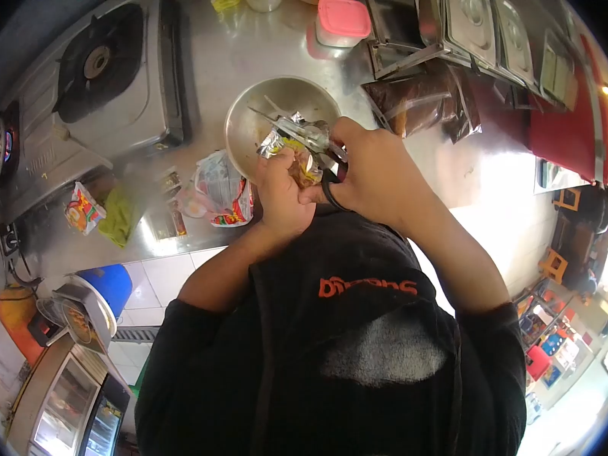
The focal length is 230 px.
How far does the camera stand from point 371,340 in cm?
19.5

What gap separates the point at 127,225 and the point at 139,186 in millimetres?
93

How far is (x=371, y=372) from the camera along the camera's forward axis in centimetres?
16.9

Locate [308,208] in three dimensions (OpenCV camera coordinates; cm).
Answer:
(0.5, -2.4, 28.7)

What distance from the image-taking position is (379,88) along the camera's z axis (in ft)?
1.345

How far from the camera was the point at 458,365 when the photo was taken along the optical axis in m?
0.153

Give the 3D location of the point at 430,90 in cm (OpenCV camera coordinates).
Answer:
(28.3, -30.7, 39.8)

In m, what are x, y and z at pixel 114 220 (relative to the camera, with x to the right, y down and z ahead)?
(-0.407, -0.021, 0.382)

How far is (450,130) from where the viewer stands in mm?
446

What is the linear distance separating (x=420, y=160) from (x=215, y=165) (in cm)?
53.2

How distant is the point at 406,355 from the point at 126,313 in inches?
78.39

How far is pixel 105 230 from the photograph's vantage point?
1.292ft

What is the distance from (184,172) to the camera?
0.419 m

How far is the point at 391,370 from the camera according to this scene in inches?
6.61

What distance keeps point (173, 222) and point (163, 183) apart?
3.42 inches

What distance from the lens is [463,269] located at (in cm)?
21.1
